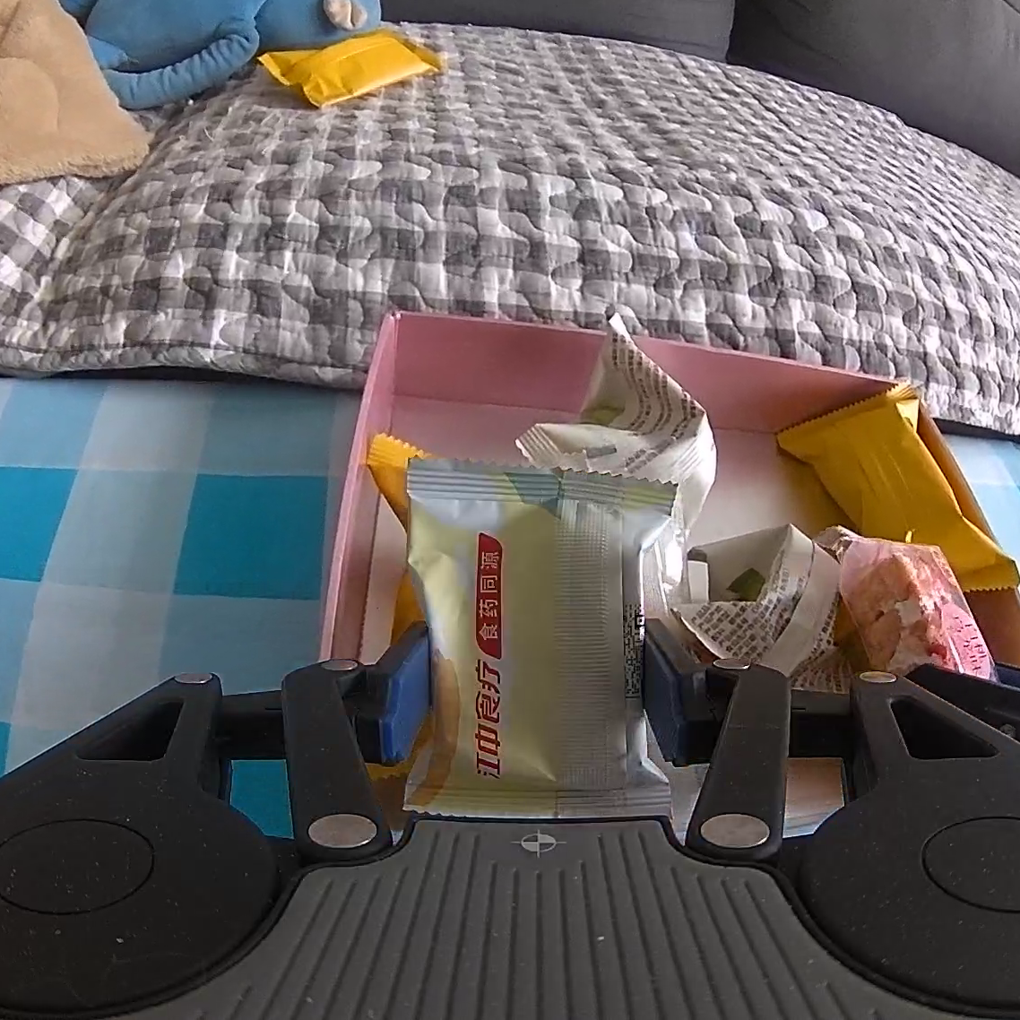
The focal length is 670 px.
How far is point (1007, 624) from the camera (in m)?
0.22
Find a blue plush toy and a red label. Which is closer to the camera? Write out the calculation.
Blue plush toy: at (173, 26), depth ~ 38.3 cm
Red label: at (487, 557), depth ~ 14.4 cm
Comparison: 14.4 < 38.3
Answer: red label
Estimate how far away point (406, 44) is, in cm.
42.8
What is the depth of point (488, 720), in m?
0.13
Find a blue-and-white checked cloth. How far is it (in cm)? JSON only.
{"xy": [34, 552], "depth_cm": 20.3}
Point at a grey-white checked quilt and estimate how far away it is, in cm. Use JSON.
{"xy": [557, 180], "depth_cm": 32.3}
